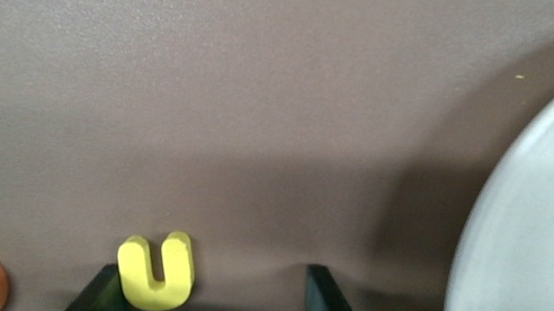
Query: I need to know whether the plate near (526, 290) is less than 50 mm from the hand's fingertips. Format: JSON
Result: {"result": false}
